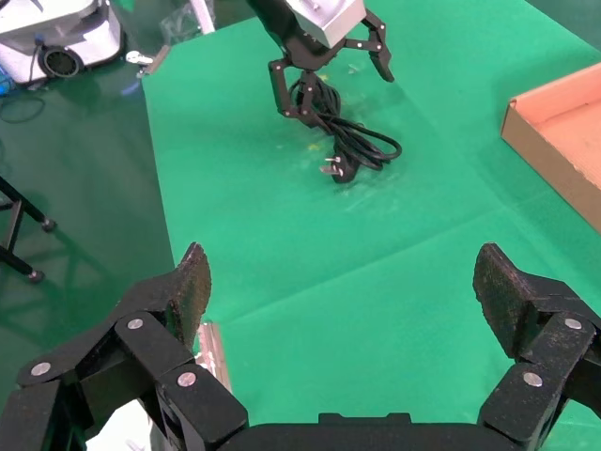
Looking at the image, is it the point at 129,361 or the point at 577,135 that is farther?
the point at 577,135

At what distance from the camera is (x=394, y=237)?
1.352 ft

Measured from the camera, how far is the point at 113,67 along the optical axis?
7.056ft

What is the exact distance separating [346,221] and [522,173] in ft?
0.661

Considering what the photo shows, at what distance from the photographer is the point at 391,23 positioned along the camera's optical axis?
0.643 m

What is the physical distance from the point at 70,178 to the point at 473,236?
1.706 metres

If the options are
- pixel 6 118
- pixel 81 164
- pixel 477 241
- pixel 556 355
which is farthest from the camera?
pixel 6 118

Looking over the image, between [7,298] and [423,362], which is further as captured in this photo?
[7,298]

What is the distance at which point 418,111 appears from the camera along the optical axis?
0.516 meters

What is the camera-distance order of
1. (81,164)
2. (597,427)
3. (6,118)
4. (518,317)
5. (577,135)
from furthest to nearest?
(6,118)
(81,164)
(577,135)
(597,427)
(518,317)

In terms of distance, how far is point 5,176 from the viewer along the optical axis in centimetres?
173.5

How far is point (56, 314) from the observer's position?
1317mm

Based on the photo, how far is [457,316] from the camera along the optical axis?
355mm

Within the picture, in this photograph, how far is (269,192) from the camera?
47.2 cm

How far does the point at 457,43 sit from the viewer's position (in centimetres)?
59.2

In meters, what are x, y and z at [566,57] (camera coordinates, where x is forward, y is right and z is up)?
(0.543, 0.362, 0.228)

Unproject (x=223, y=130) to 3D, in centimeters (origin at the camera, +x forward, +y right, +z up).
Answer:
(54.8, -10.2, 12.6)

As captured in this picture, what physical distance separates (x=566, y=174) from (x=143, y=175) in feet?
5.084

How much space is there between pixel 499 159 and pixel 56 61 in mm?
2246

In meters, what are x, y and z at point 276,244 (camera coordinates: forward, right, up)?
(0.426, -0.024, -0.020)

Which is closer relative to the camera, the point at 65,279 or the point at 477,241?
the point at 477,241

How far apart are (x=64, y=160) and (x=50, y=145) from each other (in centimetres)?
14.7

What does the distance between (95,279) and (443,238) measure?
1291 mm
